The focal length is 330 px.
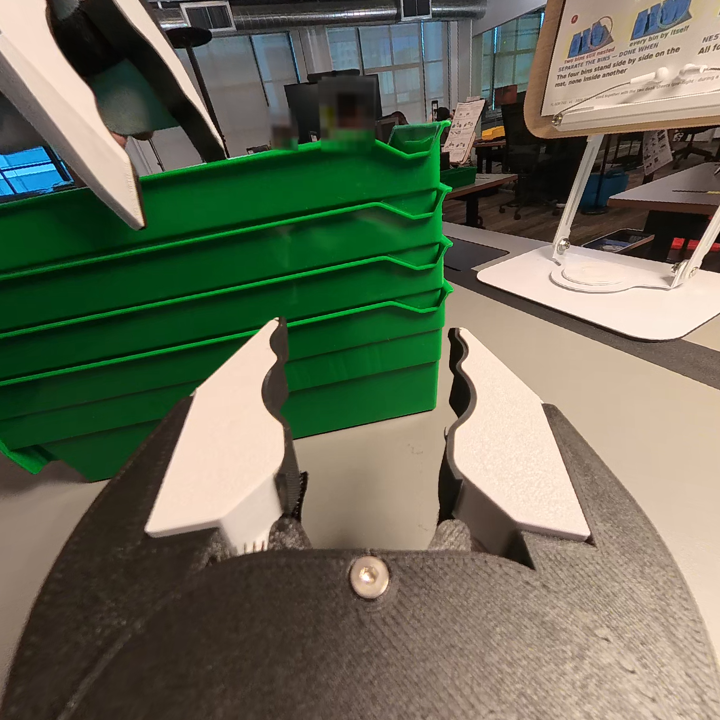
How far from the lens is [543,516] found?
63 mm

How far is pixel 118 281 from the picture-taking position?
164 millimetres

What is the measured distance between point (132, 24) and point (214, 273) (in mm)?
130

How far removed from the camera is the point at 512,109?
3157mm

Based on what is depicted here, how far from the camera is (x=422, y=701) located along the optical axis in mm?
40

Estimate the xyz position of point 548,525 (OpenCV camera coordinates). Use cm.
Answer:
(3.6, 3.1, 6.2)

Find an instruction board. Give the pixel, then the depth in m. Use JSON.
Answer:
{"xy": [654, 49], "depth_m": 0.281}

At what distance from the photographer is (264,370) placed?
0.332ft

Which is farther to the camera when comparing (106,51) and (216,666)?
(106,51)

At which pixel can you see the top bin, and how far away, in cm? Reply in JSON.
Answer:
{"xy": [276, 188], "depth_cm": 14.8}

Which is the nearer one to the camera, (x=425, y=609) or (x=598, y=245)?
(x=425, y=609)

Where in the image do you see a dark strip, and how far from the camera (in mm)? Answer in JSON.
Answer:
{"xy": [696, 364], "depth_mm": 236}

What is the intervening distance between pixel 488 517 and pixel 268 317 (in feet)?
0.486

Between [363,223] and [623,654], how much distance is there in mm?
160

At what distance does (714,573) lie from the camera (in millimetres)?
139

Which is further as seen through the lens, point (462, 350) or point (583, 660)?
point (462, 350)

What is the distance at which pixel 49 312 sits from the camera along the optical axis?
16.9 cm

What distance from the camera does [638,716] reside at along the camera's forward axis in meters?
0.039

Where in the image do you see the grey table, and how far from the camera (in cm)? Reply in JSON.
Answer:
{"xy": [630, 419], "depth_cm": 20.9}

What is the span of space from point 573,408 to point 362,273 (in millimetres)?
178

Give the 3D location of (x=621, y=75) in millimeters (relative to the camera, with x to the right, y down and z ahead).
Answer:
(260, -283, 308)
